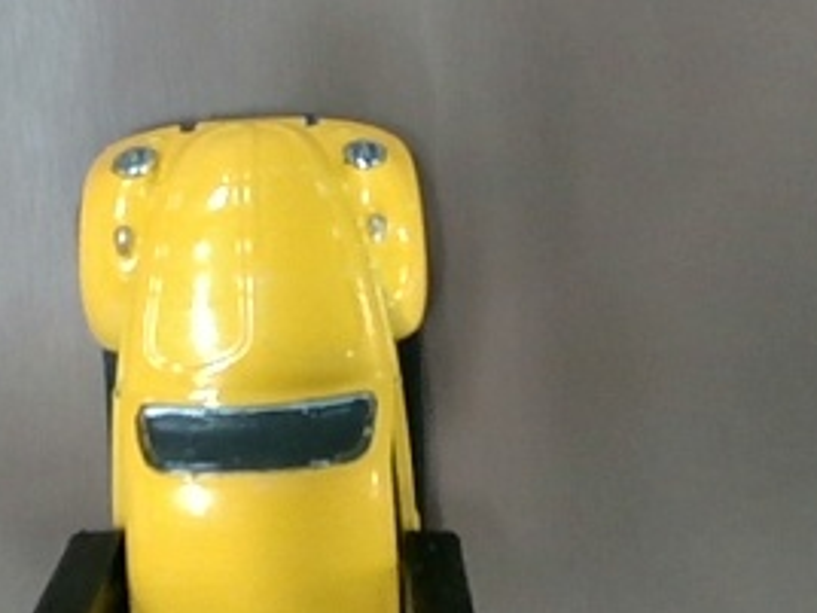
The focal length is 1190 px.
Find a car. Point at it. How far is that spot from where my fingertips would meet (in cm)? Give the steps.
Where the fingertips would meet: pixel (261, 597), depth ≈ 16.4 cm
Car: pixel (260, 458), depth ≈ 14.3 cm
Forward = object depth - fingertip depth = 14.3 - 16.4 = -2.1 cm
Right of the fingertips ≈ 0.1 cm
Down from the fingertips ≈ -2.5 cm
Straight-line distance = √(forward² + right² + down²) = √((-2.1)² + 0.1² + (-2.5)²) = 3.3 cm
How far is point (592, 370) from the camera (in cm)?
17.8
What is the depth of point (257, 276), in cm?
14.7
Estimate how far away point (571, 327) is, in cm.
17.7
